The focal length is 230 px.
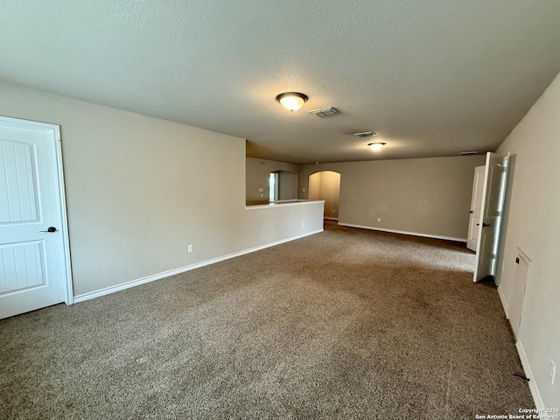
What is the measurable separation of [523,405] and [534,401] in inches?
3.7

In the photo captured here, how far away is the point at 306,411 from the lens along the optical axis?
57.7 inches

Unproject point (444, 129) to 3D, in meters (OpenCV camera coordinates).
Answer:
(2.54, -1.25, 3.54)

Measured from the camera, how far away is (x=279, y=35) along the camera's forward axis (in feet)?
4.78

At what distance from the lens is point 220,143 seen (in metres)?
4.16

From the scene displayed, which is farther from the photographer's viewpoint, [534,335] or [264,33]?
[534,335]

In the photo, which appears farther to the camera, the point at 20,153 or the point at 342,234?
the point at 342,234

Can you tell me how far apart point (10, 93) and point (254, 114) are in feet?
8.09

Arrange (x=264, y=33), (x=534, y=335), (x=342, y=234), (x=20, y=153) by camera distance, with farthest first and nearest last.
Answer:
(x=342, y=234) > (x=20, y=153) > (x=534, y=335) > (x=264, y=33)

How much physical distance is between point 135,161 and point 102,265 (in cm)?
143

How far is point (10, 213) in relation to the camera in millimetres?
2389

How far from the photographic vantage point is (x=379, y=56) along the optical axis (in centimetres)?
166

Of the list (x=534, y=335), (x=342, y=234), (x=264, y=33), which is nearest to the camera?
(x=264, y=33)

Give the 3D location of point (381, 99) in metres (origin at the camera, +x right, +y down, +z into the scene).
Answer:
(1.09, -1.19, 2.47)

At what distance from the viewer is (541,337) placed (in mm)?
1613

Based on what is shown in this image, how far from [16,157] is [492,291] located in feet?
19.9

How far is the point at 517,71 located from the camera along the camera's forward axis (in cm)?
180

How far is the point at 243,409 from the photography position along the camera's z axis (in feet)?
4.83

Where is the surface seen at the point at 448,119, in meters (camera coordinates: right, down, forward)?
(2.25, -1.21, 3.07)

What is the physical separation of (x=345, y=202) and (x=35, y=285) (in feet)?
25.8

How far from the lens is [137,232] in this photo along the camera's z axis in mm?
3246

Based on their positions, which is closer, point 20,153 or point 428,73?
point 428,73

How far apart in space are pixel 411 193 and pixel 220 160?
590 centimetres
